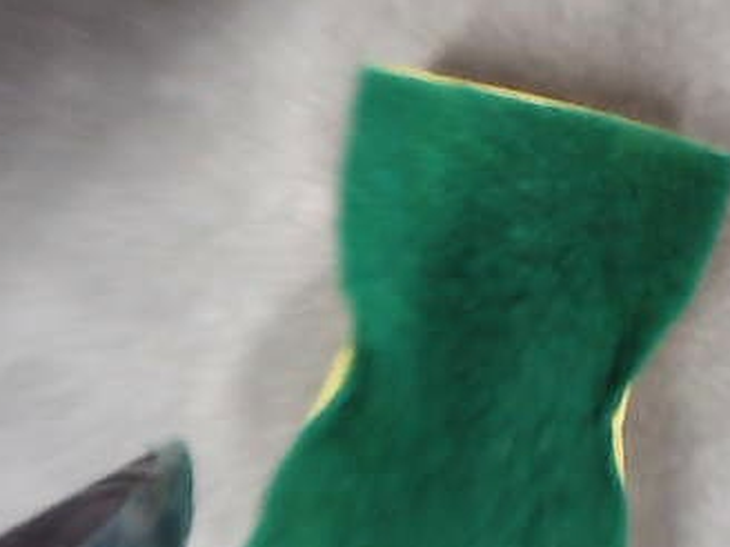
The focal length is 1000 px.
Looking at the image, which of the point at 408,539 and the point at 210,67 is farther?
the point at 210,67

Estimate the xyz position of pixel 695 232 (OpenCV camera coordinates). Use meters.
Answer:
(0.056, -0.007, 0.164)

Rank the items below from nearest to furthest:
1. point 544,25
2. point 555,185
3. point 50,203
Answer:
point 555,185 < point 544,25 < point 50,203

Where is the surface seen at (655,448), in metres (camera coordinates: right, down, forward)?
(0.058, 0.035, 0.197)

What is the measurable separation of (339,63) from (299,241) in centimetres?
3.8

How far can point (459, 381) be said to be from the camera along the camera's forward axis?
0.556ft

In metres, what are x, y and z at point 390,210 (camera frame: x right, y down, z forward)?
(0.004, -0.011, 0.175)

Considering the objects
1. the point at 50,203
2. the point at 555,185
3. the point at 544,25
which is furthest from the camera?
the point at 50,203

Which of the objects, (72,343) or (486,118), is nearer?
(486,118)

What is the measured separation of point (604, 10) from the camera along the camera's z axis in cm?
19.8

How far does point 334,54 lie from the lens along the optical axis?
0.209m

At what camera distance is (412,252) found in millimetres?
174

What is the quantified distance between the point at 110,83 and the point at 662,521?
14.5 centimetres

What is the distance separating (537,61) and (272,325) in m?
0.077

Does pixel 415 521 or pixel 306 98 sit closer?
pixel 415 521

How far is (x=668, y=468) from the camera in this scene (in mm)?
196

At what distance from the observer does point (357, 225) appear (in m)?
0.179

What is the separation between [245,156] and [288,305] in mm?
32

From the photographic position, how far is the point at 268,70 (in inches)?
8.33

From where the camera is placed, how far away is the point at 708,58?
194mm

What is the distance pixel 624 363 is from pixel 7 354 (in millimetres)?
131

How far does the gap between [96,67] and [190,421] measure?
0.077 m

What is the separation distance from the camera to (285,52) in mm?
211
